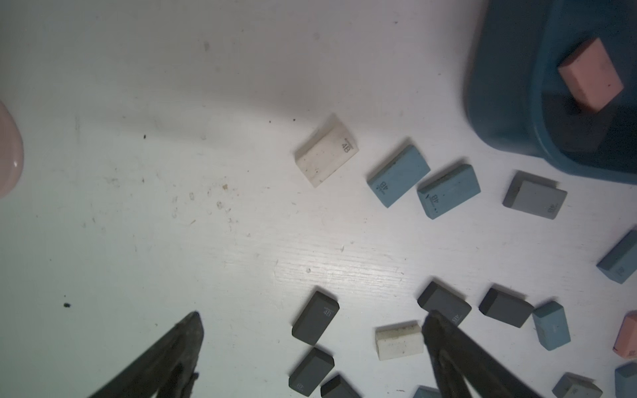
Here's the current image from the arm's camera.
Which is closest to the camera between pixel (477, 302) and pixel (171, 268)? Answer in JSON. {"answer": "pixel (171, 268)"}
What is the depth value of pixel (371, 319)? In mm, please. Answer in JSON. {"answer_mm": 217}
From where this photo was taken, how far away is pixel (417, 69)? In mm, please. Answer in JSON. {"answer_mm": 166}
